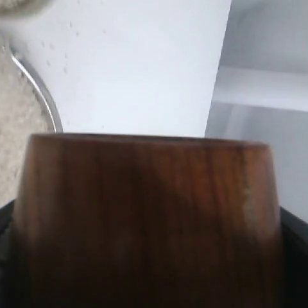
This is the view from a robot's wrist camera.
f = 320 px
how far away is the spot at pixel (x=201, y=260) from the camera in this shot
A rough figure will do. The depth of the spot at pixel (x=201, y=260) is 3 inches.
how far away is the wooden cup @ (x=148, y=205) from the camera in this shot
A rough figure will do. The depth of the wooden cup @ (x=148, y=205) is 3 inches.
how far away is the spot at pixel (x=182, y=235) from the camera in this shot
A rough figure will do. The depth of the spot at pixel (x=182, y=235) is 3 inches.
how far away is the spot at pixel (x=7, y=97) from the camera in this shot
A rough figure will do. The depth of the spot at pixel (x=7, y=97) is 9 inches.
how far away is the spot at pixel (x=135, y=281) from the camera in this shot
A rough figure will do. The depth of the spot at pixel (x=135, y=281) is 3 inches.
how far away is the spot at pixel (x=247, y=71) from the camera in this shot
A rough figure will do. The depth of the spot at pixel (x=247, y=71) is 23 inches.
